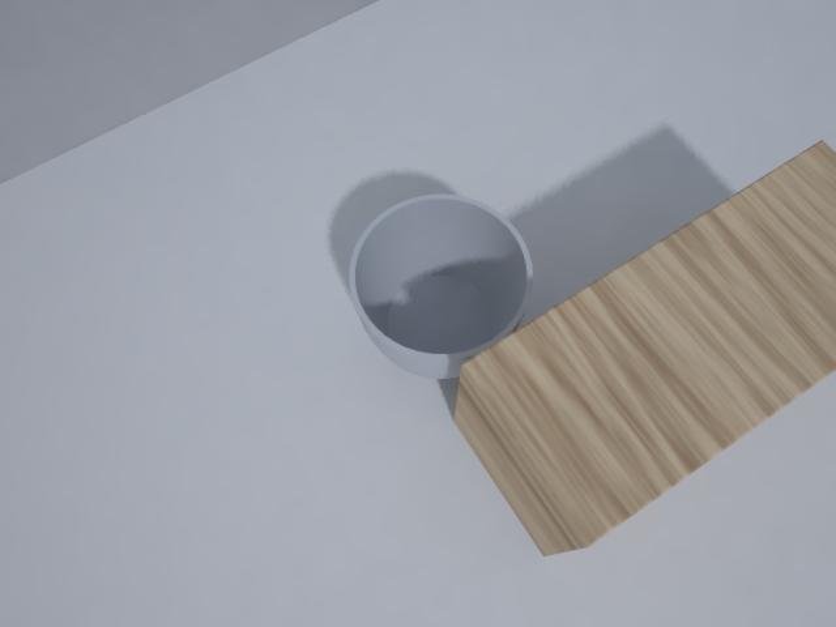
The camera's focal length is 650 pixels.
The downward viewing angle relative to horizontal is 68°.
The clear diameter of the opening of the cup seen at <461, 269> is 7 cm.
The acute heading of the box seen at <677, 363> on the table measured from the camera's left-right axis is 32°.
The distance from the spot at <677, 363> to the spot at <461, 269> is 12 cm.
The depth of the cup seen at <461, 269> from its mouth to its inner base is 5 cm.
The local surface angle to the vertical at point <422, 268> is 19°.
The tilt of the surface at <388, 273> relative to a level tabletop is 76°.
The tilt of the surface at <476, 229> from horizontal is 85°.
